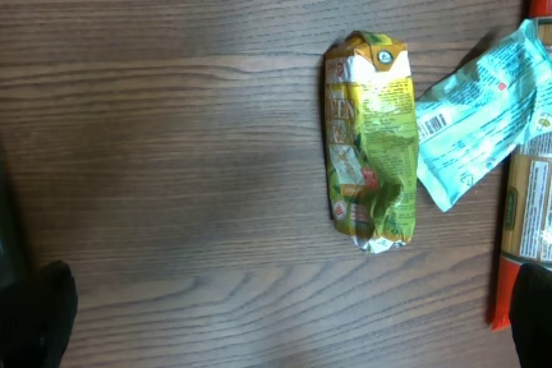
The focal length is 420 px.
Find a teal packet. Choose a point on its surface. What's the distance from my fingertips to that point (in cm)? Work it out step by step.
Where the fingertips would meet: pixel (283, 286), depth ≈ 9.5 cm
Teal packet: pixel (498, 104), depth ≈ 29.1 cm
Ahead = object depth − fingertip depth = 29.1 − 9.5 = 19.6 cm
Right of the fingertips ≈ 15.0 cm
Down from the fingertips ≈ -5.9 cm
Total distance = √(ahead² + right² + down²) = √(19.6² + 15.0² + (-5.9)²) = 25.4 cm
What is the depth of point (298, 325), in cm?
32.9
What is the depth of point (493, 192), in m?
0.34
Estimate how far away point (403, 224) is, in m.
0.27
